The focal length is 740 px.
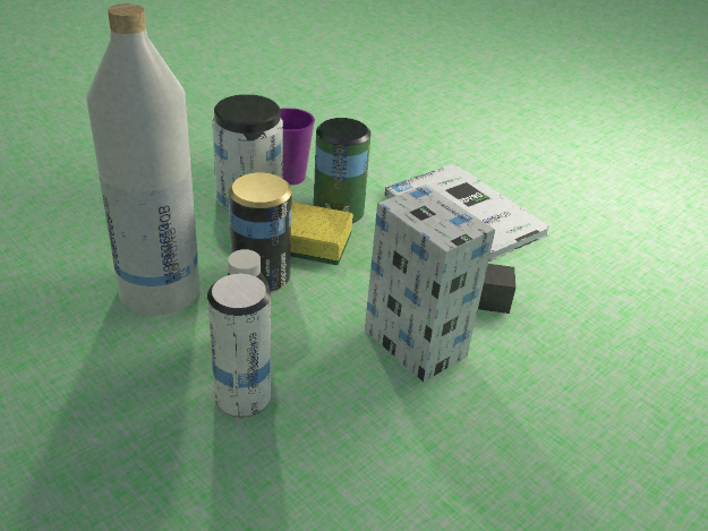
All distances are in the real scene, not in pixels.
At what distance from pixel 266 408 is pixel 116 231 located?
23.0cm

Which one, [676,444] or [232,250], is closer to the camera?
[676,444]

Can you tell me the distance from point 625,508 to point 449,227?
0.286m

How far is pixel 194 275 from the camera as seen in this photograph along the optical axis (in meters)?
0.798

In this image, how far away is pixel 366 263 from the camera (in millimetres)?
887

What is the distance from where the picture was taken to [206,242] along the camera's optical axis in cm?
89.8

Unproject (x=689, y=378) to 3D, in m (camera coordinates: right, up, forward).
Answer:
(0.345, -0.117, 0.770)

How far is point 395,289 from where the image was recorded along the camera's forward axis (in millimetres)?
720

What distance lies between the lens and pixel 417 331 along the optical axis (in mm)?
716

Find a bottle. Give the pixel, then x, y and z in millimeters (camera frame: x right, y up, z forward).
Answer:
[144, 169], at (-193, 88, 682)

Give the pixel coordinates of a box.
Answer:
(426, 280)

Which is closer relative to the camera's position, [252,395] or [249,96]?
[252,395]

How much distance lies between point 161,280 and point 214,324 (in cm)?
16.5

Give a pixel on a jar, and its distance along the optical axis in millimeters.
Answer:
[245,140], 879 millimeters

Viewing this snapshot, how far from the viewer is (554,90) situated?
1318 millimetres

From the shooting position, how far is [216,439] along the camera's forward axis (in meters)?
0.668

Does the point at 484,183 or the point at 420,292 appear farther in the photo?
the point at 484,183

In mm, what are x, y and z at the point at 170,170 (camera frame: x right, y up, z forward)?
(-172, 89, 698)

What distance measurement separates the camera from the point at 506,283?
0.812m

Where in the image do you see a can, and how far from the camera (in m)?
[240, 343], 0.628 m

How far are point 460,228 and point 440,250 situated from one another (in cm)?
3.8
